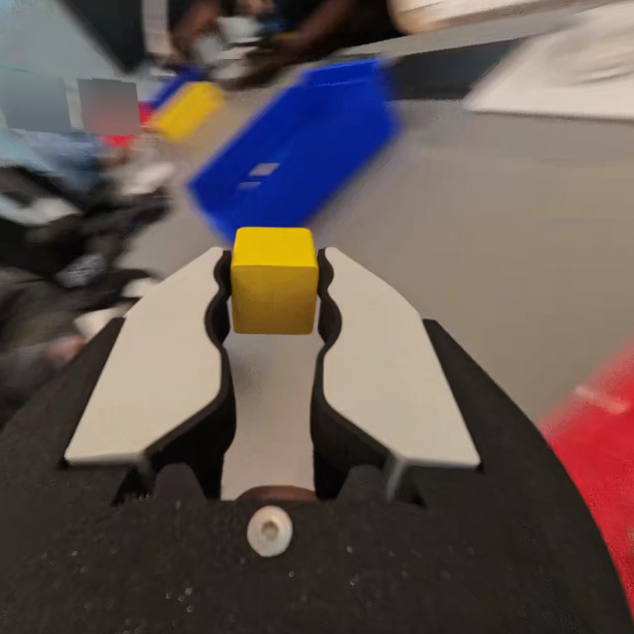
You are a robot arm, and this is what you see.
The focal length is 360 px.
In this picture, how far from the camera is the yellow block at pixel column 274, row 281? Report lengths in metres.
0.115 m
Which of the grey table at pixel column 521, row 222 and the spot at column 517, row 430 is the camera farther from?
the grey table at pixel column 521, row 222
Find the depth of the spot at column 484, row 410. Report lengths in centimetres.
7.7 cm
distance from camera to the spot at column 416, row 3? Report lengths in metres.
0.373 m
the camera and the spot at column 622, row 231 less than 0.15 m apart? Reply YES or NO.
NO
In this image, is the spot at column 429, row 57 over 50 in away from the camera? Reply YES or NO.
NO
